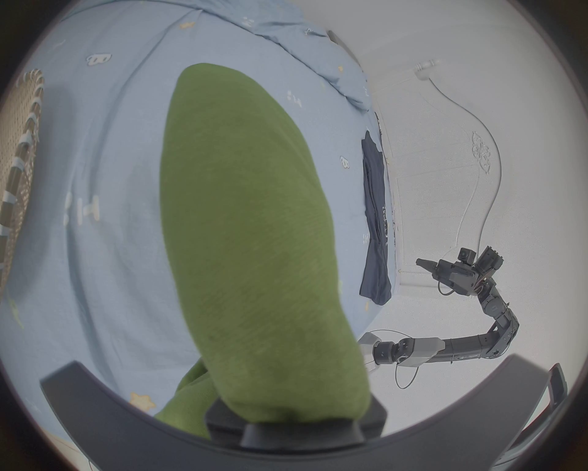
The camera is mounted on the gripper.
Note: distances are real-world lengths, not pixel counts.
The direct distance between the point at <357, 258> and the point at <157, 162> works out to 0.503 m.
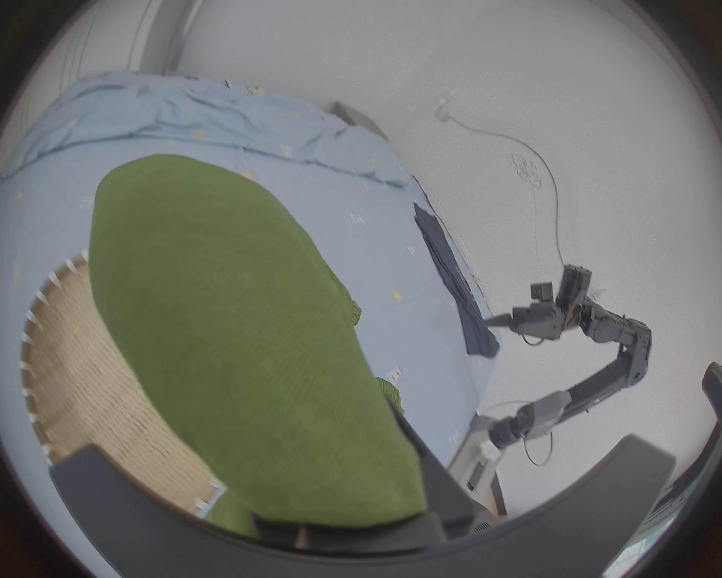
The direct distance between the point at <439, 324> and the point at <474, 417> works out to 0.319 m.
